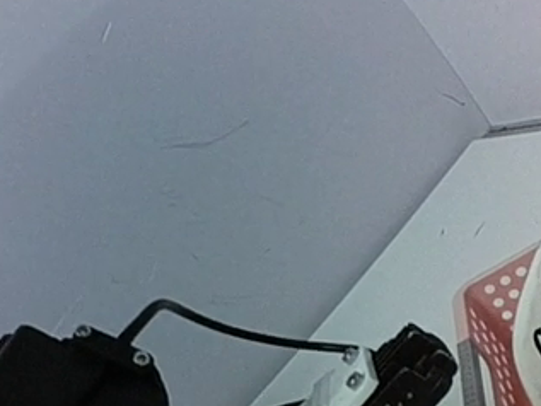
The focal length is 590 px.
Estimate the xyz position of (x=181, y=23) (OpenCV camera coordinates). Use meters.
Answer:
(-0.110, -0.226, 0.708)

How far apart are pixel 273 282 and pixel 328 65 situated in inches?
11.87

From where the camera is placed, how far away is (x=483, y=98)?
0.86 m

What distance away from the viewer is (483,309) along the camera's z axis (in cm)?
45.1

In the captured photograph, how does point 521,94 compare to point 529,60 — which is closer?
point 529,60

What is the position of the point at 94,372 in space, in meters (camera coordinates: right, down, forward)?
(-0.059, 0.057, 0.186)

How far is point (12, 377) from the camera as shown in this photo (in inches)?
6.96

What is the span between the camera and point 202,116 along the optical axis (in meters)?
0.71

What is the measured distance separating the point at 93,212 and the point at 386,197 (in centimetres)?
39.8

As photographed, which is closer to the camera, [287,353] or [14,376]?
[14,376]

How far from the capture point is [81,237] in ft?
2.13

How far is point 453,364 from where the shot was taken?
204 mm

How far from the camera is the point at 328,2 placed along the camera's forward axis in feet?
2.60

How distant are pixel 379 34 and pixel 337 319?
410 mm

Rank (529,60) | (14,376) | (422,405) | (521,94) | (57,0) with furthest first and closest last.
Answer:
1. (521,94)
2. (529,60)
3. (57,0)
4. (422,405)
5. (14,376)

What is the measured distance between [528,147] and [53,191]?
1.950ft

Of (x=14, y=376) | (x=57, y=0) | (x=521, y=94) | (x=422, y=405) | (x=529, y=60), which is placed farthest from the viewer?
(x=521, y=94)

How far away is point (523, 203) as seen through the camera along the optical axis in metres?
0.64

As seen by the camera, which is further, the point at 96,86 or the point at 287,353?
the point at 287,353

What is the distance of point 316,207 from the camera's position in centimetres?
76.7

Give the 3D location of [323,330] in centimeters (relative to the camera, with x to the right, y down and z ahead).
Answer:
(6.8, 16.2, 73.5)

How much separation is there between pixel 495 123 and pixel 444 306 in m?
0.41

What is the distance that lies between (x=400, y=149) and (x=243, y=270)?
0.952 ft
